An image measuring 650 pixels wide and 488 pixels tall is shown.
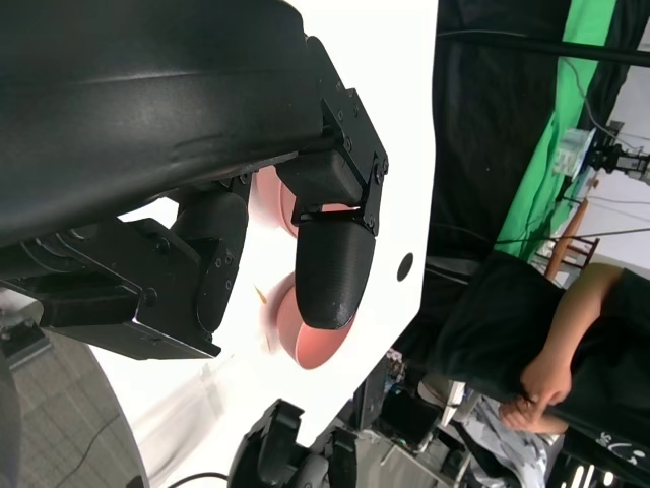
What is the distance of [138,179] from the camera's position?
0.209 ft

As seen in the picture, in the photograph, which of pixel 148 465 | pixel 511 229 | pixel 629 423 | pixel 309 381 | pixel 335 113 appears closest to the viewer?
pixel 335 113

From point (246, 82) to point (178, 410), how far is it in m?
0.410

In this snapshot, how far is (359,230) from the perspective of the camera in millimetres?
131

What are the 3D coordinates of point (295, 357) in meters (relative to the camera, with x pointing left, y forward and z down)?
(0.038, 0.436, 0.123)

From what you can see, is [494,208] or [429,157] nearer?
[429,157]

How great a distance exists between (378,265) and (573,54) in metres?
0.532

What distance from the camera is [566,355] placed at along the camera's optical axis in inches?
32.86

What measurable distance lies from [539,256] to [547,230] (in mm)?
91

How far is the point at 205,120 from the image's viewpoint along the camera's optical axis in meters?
0.069

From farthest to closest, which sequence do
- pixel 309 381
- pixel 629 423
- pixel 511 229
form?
pixel 511 229, pixel 629 423, pixel 309 381

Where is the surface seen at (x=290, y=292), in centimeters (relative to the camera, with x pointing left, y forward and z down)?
(4.5, 45.8, 5.5)

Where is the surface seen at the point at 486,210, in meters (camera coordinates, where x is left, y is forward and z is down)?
(-0.392, 1.006, -0.082)

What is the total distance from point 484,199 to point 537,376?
42.1cm

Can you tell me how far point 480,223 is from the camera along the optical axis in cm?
103.4

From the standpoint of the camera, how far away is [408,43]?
19.13 inches

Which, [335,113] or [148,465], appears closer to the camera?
[335,113]

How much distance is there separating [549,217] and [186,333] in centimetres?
135.3

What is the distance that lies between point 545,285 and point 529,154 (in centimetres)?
32.7

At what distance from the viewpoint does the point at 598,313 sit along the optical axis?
32.92 inches

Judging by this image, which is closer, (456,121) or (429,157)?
(429,157)

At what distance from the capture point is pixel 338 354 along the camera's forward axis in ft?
2.166

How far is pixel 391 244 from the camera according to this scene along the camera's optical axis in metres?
0.662
